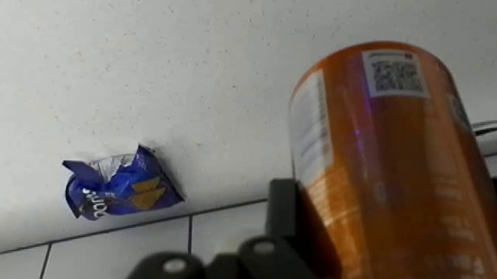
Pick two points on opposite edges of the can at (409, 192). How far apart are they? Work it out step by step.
Actual span ~ 4.9 cm
Opposite edges: (302, 217), (488, 174)
Span in the image = sqrt((488 - 302)**2 + (217 - 174)**2) = 191 px
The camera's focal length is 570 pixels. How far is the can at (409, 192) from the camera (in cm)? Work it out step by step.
Depth = focal length * actual span / span in the image = 570 * 4.9 / 191 = 14.6 cm
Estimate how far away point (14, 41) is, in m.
0.60
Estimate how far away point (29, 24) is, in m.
0.59
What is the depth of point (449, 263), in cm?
11.9
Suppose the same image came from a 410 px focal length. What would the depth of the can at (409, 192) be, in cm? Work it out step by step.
Depth = focal length * actual span / span in the image = 410 * 4.9 / 191 = 10.5 cm
